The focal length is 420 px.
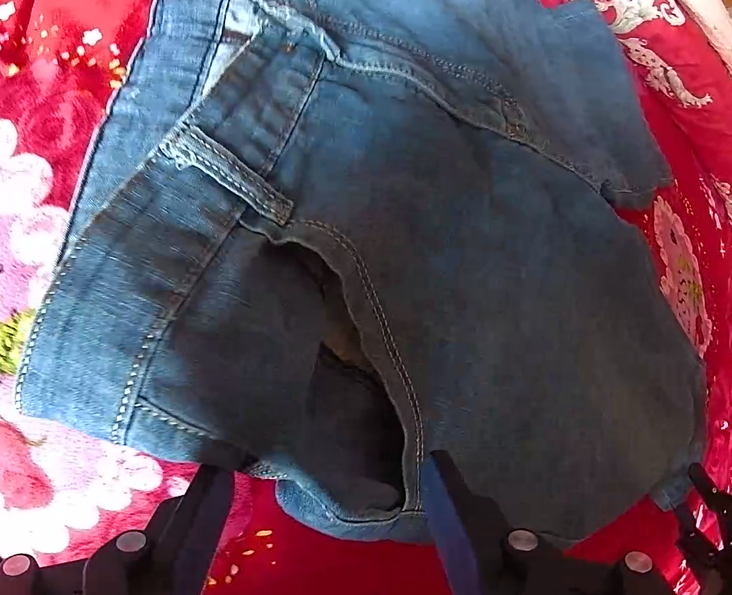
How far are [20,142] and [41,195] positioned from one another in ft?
0.122

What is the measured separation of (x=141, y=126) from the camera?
0.584 feet

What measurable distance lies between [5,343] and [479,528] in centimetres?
21.7

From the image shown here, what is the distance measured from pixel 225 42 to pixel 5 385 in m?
0.224

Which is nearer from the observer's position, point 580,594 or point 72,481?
point 580,594

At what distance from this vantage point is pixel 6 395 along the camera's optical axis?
0.143 metres

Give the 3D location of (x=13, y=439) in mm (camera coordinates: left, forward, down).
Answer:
(176, 142, 65)

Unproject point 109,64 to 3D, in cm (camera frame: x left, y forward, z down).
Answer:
(13.9, 17.5, -14.0)

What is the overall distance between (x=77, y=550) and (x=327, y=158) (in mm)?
250

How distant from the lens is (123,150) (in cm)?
17.4

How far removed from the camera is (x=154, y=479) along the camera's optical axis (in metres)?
0.176

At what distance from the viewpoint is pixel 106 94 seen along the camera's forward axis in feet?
0.568

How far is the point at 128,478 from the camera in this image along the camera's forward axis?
16.9 cm

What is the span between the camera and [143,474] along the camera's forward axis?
0.173m

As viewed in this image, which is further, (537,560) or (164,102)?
(164,102)

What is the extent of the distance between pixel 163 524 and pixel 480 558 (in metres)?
0.065

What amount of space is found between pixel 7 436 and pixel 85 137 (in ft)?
0.524

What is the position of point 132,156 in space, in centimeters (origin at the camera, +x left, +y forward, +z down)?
(11.4, 17.5, -7.5)

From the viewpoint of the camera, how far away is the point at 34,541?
140 mm

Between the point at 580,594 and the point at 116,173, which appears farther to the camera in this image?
the point at 116,173

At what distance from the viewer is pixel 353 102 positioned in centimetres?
21.4
